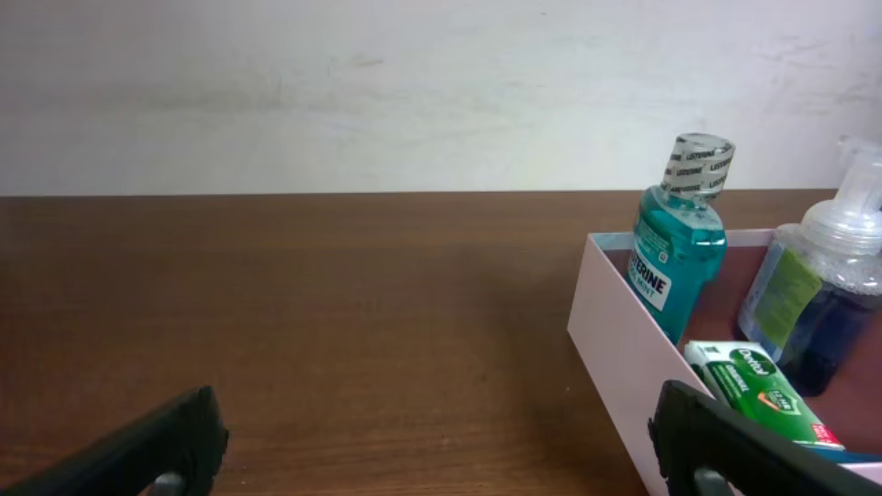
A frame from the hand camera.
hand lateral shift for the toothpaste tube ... Right by 19.9cm
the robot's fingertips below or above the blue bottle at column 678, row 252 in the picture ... Below
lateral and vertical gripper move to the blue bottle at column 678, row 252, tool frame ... Right by 14.0cm, down by 4.5cm
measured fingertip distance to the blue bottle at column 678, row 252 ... 22.0cm
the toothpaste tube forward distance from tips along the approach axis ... 16.6cm
